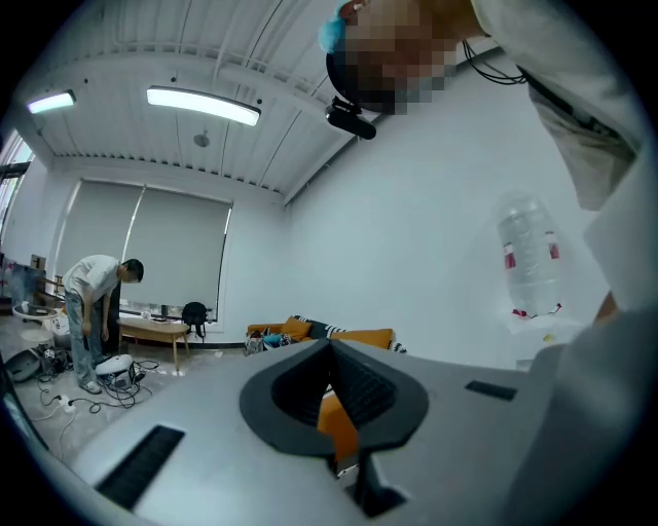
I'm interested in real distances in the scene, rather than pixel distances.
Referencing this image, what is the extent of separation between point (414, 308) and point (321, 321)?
109.5 cm

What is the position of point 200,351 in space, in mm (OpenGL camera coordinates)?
(-2010, -1414, -1844)

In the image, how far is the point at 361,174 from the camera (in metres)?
1.512

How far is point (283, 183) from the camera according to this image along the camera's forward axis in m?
2.722

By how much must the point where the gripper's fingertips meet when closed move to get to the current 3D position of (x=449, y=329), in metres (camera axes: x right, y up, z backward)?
(0.693, -0.330, -0.609)

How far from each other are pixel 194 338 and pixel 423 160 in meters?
3.674

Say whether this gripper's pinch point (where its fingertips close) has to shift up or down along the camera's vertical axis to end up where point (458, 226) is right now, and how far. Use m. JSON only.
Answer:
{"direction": "up", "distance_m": 0.271}

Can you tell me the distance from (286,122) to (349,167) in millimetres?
989

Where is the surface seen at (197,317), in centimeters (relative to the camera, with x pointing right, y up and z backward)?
(-213.9, -91.0, -203.2)

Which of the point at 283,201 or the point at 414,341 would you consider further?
the point at 283,201

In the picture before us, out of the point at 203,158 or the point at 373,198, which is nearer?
the point at 373,198

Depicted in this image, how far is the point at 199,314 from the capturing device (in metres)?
2.081

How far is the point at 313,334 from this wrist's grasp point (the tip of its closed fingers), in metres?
1.705

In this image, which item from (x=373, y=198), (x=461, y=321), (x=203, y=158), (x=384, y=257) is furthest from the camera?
(x=203, y=158)

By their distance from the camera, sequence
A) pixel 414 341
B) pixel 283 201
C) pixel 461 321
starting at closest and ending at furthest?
pixel 461 321
pixel 414 341
pixel 283 201

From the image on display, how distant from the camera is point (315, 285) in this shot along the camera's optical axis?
75.91 inches

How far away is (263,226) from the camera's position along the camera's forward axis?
281.5 centimetres

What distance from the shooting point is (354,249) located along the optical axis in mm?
1468

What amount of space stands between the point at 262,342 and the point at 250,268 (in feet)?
5.240

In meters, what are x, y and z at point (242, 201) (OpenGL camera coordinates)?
(-1.624, 1.157, -2.609)

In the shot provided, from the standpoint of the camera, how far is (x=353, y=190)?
1.588 m

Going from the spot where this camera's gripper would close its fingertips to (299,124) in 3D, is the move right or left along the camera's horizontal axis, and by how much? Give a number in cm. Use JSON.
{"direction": "left", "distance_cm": 36.1}

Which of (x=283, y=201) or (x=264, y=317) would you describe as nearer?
(x=264, y=317)

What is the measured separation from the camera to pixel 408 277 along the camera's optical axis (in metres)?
0.998

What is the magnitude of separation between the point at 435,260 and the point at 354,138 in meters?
1.836

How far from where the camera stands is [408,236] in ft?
3.389

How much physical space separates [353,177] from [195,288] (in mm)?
2970
